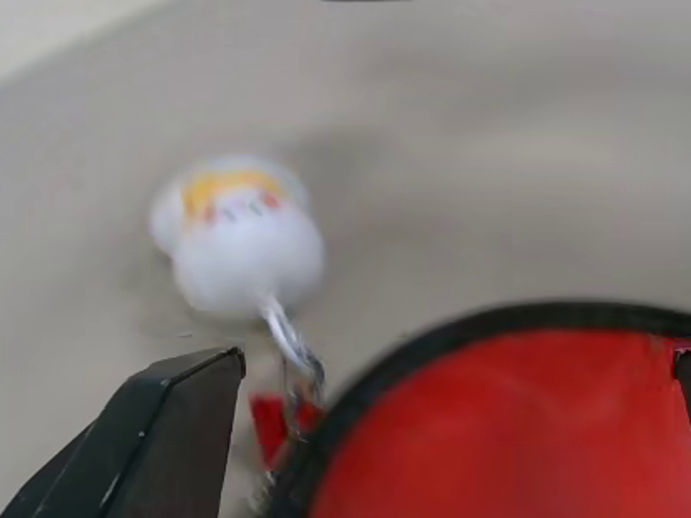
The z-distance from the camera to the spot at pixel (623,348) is 7 inches.
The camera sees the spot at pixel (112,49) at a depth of 18 inches.
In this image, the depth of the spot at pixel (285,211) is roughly 8 inches.
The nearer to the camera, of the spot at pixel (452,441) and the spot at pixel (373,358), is the spot at pixel (452,441).
